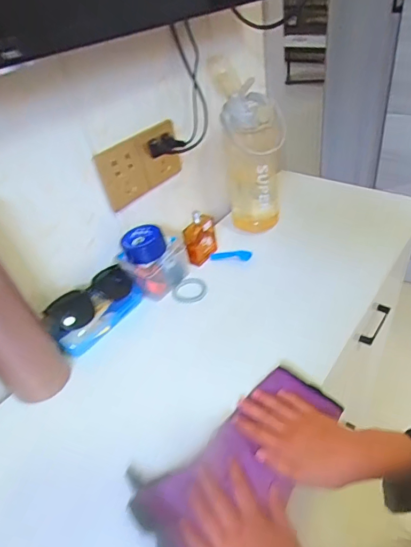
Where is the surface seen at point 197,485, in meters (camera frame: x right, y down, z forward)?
(-0.008, 0.233, 0.400)

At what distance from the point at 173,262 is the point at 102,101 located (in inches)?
10.06

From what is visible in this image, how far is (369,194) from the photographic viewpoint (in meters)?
0.88

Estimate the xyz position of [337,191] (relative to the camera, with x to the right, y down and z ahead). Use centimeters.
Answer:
(31.2, -18.7, 89.4)

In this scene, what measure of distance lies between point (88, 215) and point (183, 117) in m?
0.25

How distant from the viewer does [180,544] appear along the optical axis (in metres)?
0.36

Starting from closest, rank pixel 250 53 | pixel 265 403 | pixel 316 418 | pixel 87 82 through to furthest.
1. pixel 316 418
2. pixel 265 403
3. pixel 87 82
4. pixel 250 53

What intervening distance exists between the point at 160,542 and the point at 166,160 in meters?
0.58

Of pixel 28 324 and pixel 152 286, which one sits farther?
pixel 152 286

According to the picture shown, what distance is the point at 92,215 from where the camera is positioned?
64.4 centimetres

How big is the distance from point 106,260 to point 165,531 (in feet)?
1.43

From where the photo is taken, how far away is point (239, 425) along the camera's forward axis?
0.45m

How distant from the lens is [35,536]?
0.49 metres

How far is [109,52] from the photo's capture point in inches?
23.43

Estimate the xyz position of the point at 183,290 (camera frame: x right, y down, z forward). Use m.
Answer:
(-0.035, 0.033, 0.696)

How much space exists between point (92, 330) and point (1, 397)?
0.15 meters

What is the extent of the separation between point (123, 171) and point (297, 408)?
44.6 centimetres

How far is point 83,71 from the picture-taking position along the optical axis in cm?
58.1

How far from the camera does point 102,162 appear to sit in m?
0.62

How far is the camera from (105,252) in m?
0.68

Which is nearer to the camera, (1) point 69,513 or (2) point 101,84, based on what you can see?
(1) point 69,513

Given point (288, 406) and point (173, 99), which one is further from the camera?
point (173, 99)

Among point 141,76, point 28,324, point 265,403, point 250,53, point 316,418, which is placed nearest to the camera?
point 316,418
